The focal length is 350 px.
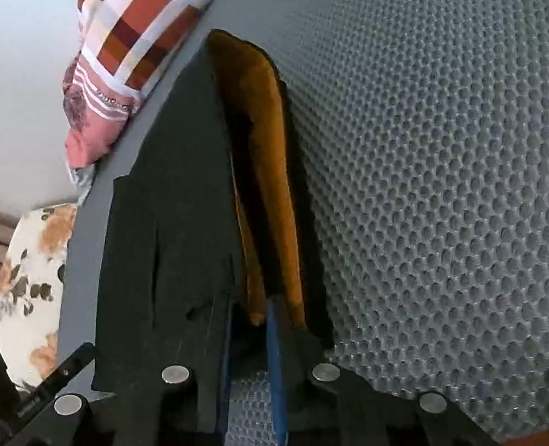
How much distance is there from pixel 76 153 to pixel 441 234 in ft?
2.563

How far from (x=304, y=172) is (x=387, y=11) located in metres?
0.104

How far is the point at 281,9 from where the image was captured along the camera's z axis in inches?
9.81

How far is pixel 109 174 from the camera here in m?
0.606

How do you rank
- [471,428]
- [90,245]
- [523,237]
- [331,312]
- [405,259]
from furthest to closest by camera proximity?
[90,245], [331,312], [405,259], [523,237], [471,428]

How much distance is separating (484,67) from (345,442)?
0.140 metres

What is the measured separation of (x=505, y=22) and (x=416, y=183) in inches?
3.32

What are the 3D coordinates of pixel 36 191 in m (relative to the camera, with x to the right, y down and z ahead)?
(-0.821, -0.105, 1.002)

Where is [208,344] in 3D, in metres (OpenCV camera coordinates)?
(-0.017, 0.033, 0.089)

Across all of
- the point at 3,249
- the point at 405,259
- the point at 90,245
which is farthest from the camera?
the point at 3,249

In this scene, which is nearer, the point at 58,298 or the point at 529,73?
the point at 529,73

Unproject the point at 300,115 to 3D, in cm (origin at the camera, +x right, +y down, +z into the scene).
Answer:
(1.6, -6.3, 19.9)

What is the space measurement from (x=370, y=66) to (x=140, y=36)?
0.391 meters

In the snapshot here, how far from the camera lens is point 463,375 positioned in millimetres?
99

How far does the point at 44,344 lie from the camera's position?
0.740 m

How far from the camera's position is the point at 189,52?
407 mm

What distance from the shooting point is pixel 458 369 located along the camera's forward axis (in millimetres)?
101

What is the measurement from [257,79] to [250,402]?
181 mm

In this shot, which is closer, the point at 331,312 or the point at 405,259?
the point at 405,259

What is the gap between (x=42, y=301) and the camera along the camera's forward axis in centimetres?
79.5

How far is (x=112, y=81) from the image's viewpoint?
18.53 inches

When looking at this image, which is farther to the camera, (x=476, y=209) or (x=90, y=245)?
(x=90, y=245)

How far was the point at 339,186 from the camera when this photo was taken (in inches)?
6.56
